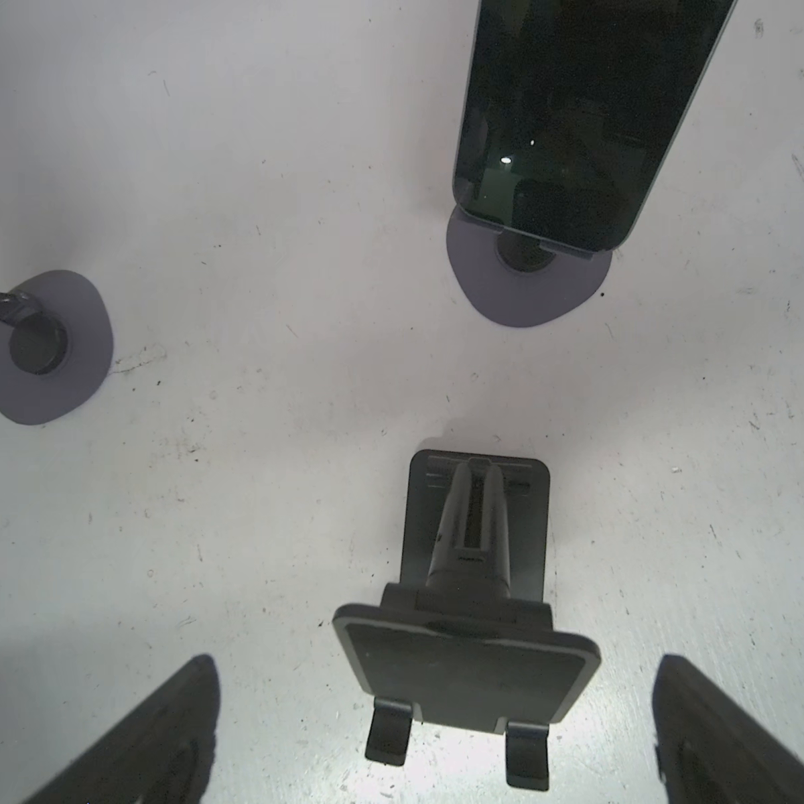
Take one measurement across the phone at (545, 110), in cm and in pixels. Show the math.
Real size ≈ 6.9 cm
Edges: (465, 98), (677, 131)
Size in the image = sqrt((677 - 465)^2 + (131 - 98)^2) = 215 px
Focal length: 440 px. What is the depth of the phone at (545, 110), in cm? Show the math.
Distance = focal length * real size / size in the image = 440 * 6.9 / 215 = 14.1 cm
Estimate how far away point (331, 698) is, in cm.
22.7
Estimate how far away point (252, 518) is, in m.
0.240
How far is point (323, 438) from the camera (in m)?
0.239
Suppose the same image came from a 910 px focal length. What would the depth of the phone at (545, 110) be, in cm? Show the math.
Distance = focal length * real size / size in the image = 910 * 6.9 / 215 = 29.2 cm
